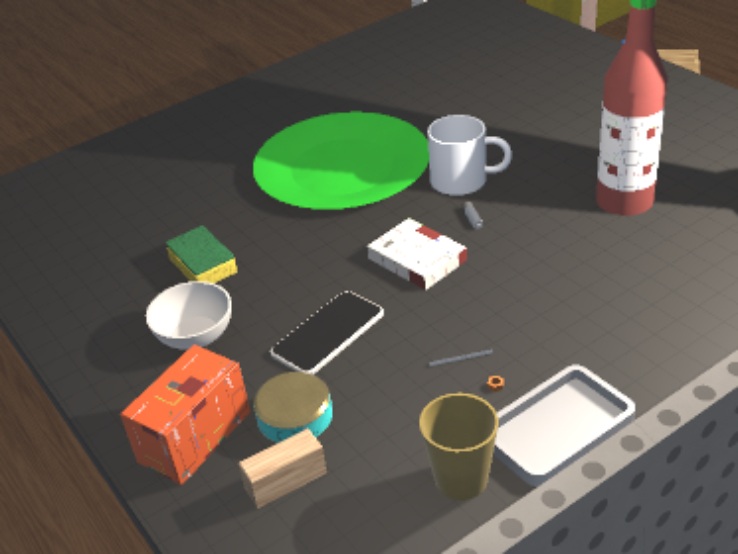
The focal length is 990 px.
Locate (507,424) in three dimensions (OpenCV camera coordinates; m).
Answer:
(0.149, 0.159, 1.074)

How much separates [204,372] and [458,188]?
1.696ft

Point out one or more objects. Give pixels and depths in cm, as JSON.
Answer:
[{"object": "block", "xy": [283, 467], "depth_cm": 100.3}, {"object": "phone", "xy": [327, 333], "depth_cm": 120.4}, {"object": "cup", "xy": [460, 432], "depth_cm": 102.2}, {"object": "sponge", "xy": [200, 256], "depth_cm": 131.1}]

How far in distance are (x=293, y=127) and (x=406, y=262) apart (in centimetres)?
40.6

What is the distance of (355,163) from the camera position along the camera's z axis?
59.23 inches

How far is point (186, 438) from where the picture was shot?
3.384ft

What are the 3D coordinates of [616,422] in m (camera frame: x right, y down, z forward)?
(0.258, 0.152, 1.044)

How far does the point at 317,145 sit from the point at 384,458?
0.647m

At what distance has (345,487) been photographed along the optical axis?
3.374 feet

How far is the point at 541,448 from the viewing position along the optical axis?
104.4cm

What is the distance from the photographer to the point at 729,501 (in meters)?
0.688

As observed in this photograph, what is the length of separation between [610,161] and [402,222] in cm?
28.3

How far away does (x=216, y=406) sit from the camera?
3.483ft

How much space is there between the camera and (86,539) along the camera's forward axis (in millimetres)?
2131

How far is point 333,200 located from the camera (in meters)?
1.418
